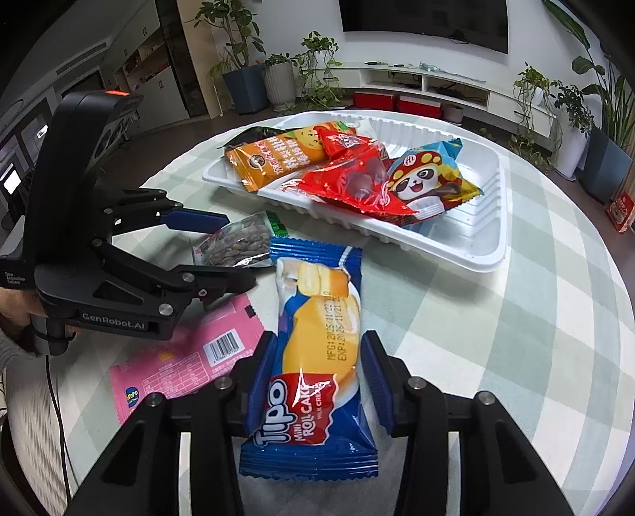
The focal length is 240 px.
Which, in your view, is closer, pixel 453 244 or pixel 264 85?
pixel 453 244

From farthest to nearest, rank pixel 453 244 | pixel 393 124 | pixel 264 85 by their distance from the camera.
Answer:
pixel 264 85 → pixel 393 124 → pixel 453 244

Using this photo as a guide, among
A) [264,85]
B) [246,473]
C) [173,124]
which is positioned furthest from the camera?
[173,124]

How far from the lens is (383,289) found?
0.506 ft

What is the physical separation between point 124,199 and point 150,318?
111 mm

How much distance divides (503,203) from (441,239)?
63 millimetres

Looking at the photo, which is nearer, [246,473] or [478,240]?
[246,473]

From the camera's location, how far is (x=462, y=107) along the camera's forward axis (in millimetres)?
1437

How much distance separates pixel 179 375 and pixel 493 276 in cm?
23.2

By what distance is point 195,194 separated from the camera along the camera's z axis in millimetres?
264

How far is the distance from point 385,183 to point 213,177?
172 millimetres

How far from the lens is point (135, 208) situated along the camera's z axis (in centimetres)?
13.6

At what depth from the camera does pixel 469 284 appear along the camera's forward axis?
0.483 feet

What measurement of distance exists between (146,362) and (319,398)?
0.443ft

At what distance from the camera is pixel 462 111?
1408mm

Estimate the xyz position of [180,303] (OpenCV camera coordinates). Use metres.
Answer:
(-0.068, 0.013, 0.107)

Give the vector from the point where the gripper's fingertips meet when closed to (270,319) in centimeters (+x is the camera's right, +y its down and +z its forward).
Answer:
(-3.2, -0.9, 2.2)

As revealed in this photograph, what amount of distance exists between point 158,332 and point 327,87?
225.0 centimetres

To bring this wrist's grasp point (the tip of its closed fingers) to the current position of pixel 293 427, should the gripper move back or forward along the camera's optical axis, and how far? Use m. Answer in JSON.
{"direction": "back", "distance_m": 0.043}

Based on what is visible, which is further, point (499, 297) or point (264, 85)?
point (264, 85)

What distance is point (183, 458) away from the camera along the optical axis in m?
0.097

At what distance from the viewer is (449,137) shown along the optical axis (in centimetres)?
22.3

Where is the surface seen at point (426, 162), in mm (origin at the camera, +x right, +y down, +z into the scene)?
(85, -90, 163)

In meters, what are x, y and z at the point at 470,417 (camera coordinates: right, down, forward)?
(0.053, 0.049, 0.062)

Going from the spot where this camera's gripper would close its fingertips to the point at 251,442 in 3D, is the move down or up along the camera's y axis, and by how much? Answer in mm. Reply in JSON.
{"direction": "down", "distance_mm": 35}

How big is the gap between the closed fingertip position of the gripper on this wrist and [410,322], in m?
0.056

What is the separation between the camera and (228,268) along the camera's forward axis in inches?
5.86
